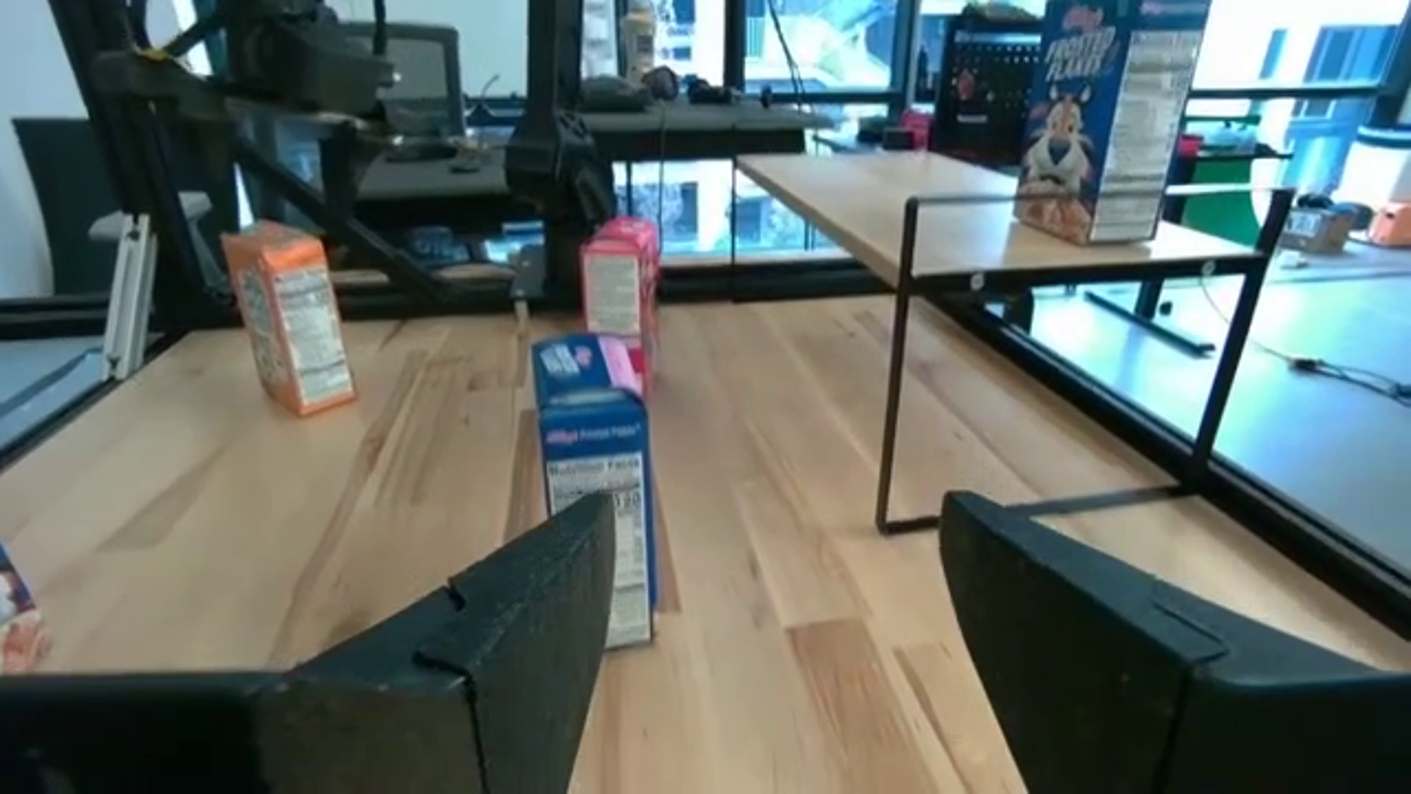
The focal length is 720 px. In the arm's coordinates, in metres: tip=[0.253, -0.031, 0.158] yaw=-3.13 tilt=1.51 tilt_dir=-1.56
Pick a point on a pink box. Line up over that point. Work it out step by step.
Pink box: at (625, 245)
Where the gripper would land: below the image
Offset right in the image ~ -0.073 m
Offset up in the image ~ 0.384 m
Image right, in the arm's axes = (cos(yaw), sin(yaw)) = (cos(-3.13), sin(-3.13)) = (-1.000, -0.012)
Image up, in the arm's axes = (-sin(yaw), cos(yaw)) = (0.012, -1.000)
Move = offset right * image right + offset up * image up = -0.073 * (-1.000, -0.012) + 0.384 * (0.012, -1.000) = (0.078, -0.383) m
New position = tip + move = (0.253, -0.031) + (0.078, -0.383) = (0.331, -0.414) m
Length of the move = sqrt(0.078**2 + (-0.383)**2) = 0.391 m
Lined up before moving (within 0.02 m)? 0.391 >= 0.02, so no
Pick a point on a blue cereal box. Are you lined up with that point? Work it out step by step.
Blue cereal box: at (1114, 73)
Where the gripper would land: below the image
Offset right in the image ~ 0.179 m
Offset up in the image ~ 0.285 m
Image right, in the arm's axes = (cos(yaw), sin(yaw)) = (cos(-3.13), sin(-3.13)) = (-1.000, -0.012)
Image up, in the arm's axes = (-sin(yaw), cos(yaw)) = (0.012, -1.000)
Move = offset right * image right + offset up * image up = 0.179 * (-1.000, -0.012) + 0.285 * (0.012, -1.000) = (-0.176, -0.287) m
New position = tip + move = (0.253, -0.031) + (-0.176, -0.287) = (0.077, -0.318) m
Length of the move = sqrt((-0.176)**2 + (-0.287)**2) = 0.337 m
Lined up (within 0.02 m)? 0.337 >= 0.02, so no
